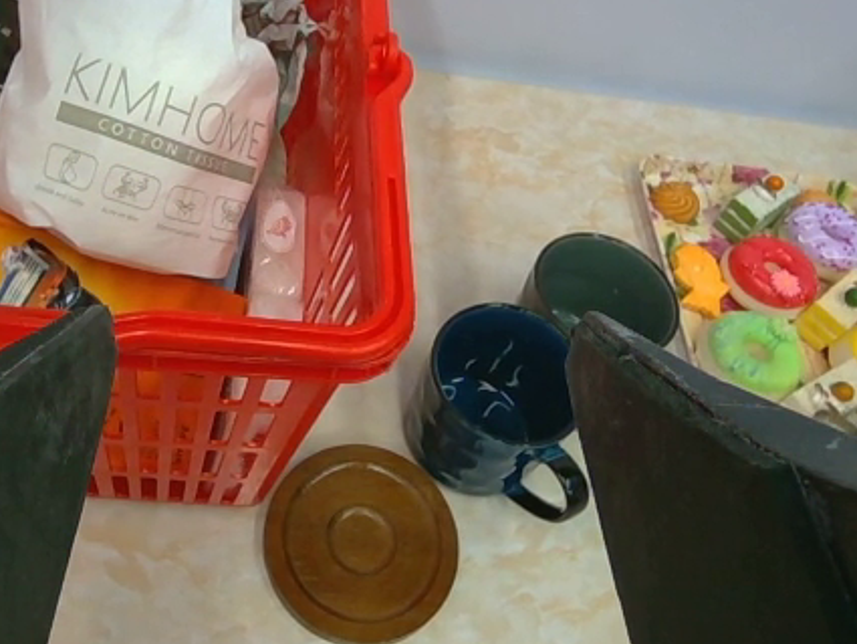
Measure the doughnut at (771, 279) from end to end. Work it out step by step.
True size: about 6.3 cm
Edge pixels: (724, 276), (815, 276)
Size in pixels = 815 - 724 = 91 px
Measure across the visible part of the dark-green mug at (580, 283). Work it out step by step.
True size: about 9.1 cm
Edge pixels: (529, 277), (673, 295)
Size in pixels = sqrt((673 - 529)^2 + (295 - 277)^2) = 145 px
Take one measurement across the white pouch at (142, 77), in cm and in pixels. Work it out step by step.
True size: about 12.1 cm
Edge pixels: (22, 51), (276, 107)
Size in pixels = sqrt((276 - 22)^2 + (107 - 51)^2) = 260 px
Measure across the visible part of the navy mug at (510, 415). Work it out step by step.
True size: about 10.4 cm
Edge pixels: (485, 493), (541, 320)
Size in pixels = sqrt((541 - 485)^2 + (493 - 320)^2) = 182 px
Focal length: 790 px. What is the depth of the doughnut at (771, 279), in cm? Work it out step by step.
Distance = focal length * true size / size in pixels = 790 * 6.3 / 91 = 54.7 cm
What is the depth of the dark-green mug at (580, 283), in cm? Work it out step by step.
Distance = focal length * true size / size in pixels = 790 * 9.1 / 145 = 49.6 cm
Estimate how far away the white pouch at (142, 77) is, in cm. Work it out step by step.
Distance = focal length * true size / size in pixels = 790 * 12.1 / 260 = 36.8 cm
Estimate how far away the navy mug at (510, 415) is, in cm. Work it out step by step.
Distance = focal length * true size / size in pixels = 790 * 10.4 / 182 = 45.1 cm
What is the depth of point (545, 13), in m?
0.69
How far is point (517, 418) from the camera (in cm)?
49.3
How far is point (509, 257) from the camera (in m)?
0.59
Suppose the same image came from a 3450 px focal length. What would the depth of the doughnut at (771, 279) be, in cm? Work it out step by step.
Distance = focal length * true size / size in pixels = 3450 * 6.3 / 91 = 238.8 cm
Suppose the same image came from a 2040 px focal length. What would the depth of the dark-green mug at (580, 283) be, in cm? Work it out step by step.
Distance = focal length * true size / size in pixels = 2040 * 9.1 / 145 = 128.0 cm
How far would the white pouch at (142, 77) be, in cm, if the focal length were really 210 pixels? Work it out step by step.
Distance = focal length * true size / size in pixels = 210 * 12.1 / 260 = 9.8 cm
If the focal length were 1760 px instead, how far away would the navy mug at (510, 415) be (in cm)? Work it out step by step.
Distance = focal length * true size / size in pixels = 1760 * 10.4 / 182 = 100.6 cm
